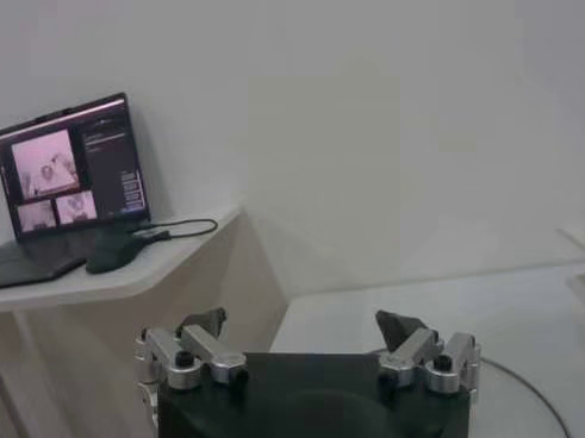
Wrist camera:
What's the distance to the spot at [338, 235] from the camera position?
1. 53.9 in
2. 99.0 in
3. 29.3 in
3
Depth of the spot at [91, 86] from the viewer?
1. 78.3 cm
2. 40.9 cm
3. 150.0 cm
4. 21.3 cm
1
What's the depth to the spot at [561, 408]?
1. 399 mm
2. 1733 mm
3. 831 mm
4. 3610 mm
1
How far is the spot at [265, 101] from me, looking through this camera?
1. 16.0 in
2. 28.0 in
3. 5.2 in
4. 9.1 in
2
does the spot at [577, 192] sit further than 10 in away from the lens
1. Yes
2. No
1
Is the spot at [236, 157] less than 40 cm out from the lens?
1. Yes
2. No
2
